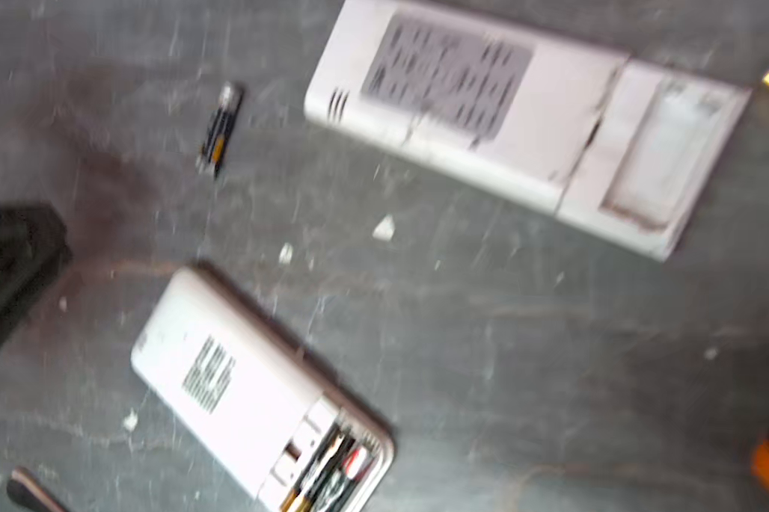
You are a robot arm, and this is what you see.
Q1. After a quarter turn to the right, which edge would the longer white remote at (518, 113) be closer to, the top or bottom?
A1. bottom

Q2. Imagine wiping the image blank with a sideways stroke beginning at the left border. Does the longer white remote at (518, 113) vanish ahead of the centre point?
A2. no

